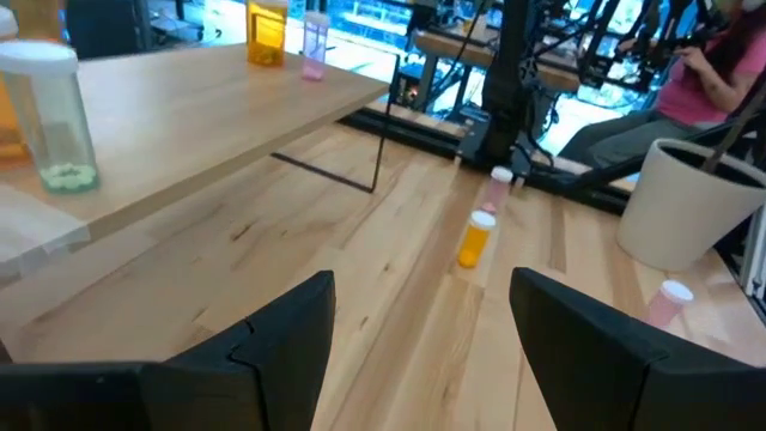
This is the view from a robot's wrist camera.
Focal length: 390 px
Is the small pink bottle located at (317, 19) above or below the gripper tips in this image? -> above
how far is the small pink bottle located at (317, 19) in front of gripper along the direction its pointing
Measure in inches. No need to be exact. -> 12 in
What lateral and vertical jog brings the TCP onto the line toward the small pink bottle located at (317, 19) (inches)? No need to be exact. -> left by 3 in / up by 4 in
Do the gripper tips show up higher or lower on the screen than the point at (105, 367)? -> higher
